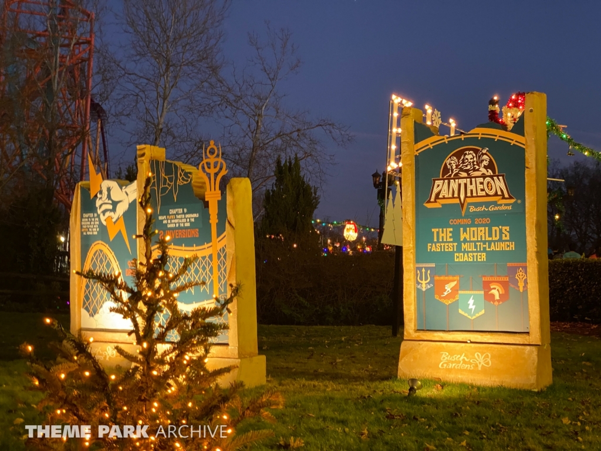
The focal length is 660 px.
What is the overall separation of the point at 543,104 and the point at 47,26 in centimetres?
1927

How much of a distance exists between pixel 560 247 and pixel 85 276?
146ft

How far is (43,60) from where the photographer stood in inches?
867

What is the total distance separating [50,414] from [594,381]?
723 cm

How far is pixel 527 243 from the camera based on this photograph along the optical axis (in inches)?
319

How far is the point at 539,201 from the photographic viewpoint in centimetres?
809

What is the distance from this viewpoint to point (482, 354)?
823cm

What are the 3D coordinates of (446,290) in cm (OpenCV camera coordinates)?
(191, 84, 863)

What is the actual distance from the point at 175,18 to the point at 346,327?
11511mm

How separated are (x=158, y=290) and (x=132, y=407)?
64 cm

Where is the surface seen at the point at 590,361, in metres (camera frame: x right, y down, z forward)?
(4.64, 2.17, 10.59)

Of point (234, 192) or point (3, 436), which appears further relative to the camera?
point (234, 192)

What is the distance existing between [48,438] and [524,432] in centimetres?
424

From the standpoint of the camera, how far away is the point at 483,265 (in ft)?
27.5

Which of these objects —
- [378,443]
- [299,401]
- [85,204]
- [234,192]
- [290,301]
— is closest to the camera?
[378,443]

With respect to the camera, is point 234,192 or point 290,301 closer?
point 234,192

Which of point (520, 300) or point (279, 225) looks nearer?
point (520, 300)

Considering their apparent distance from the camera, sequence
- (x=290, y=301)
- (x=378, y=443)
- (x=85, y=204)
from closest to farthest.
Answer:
(x=378, y=443), (x=85, y=204), (x=290, y=301)

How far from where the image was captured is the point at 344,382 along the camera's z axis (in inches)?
346

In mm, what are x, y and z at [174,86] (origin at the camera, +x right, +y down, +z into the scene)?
(-4084, -4522, 21516)

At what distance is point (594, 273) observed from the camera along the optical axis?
643 inches

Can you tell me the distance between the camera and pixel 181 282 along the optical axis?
30.2 ft

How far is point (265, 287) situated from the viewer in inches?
812
